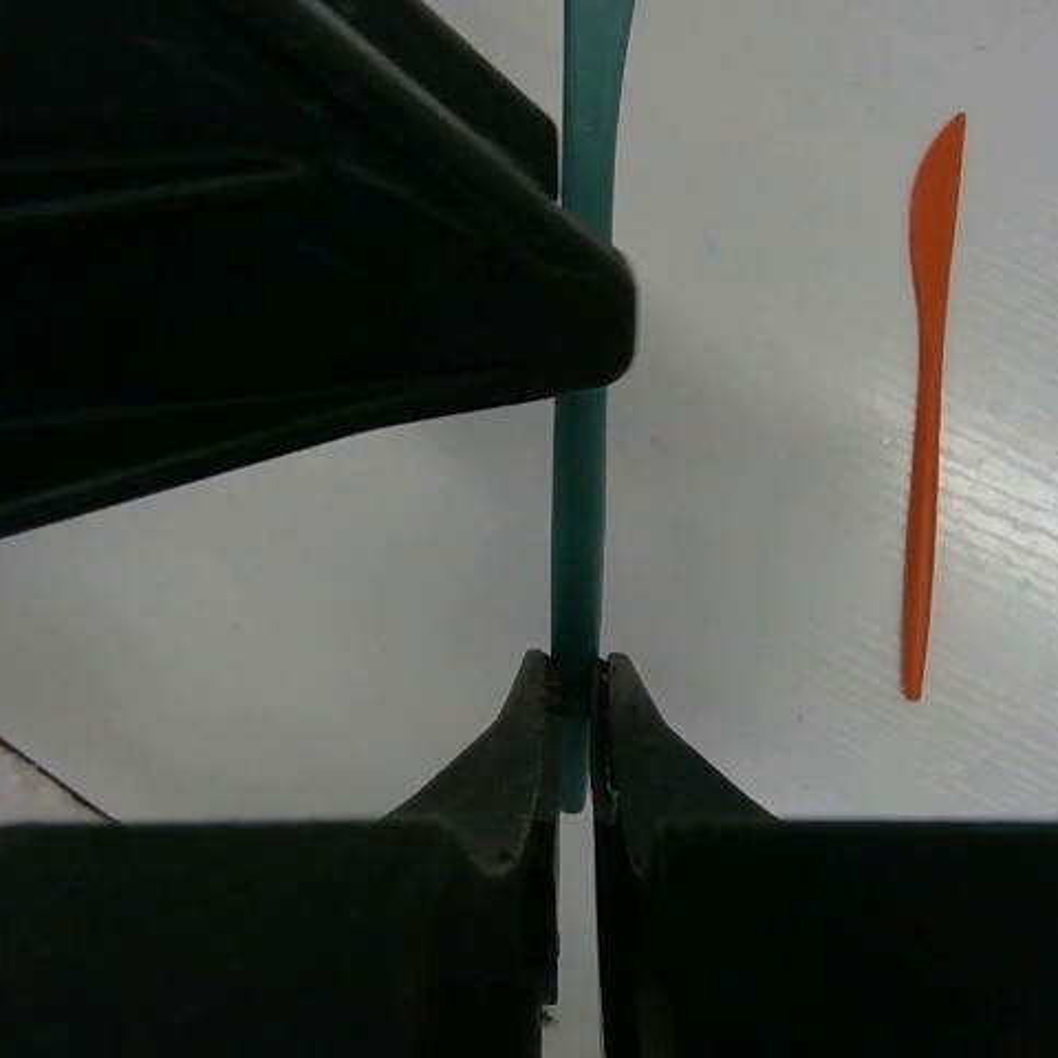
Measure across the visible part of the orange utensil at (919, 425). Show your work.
True span ≈ 16.8 cm
Opposite edges: (903, 655), (940, 134)
Apparent span = sqrt((940 - 903)^2 + (655 - 134)^2) = 522 px
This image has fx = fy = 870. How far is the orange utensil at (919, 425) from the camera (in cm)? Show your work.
Distance from the camera = focal length * true span / apparent span = 870 * 16.8 / 522 = 28.0 cm
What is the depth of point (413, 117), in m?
0.070
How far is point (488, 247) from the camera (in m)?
0.079
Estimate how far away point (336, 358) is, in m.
0.081
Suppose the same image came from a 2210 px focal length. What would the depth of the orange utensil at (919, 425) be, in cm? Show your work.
Distance from the camera = focal length * true span / apparent span = 2210 * 16.8 / 522 = 71.1 cm
